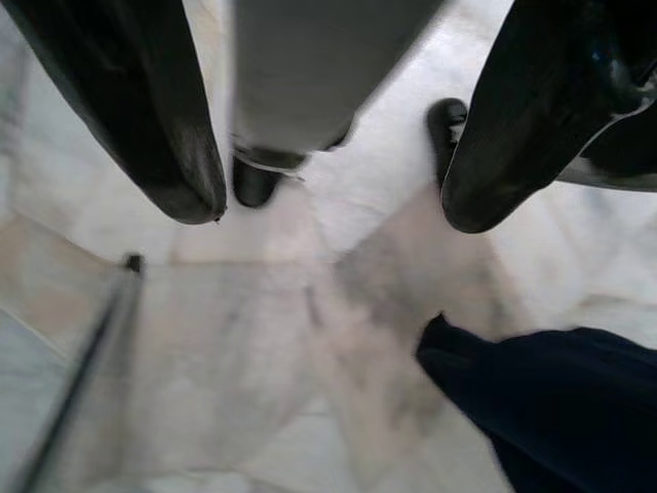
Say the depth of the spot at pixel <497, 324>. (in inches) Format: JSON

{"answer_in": 25.2}

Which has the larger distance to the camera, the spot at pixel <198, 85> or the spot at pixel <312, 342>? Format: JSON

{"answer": "spot at pixel <312, 342>"}

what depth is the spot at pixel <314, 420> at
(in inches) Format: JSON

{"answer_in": 24.7}

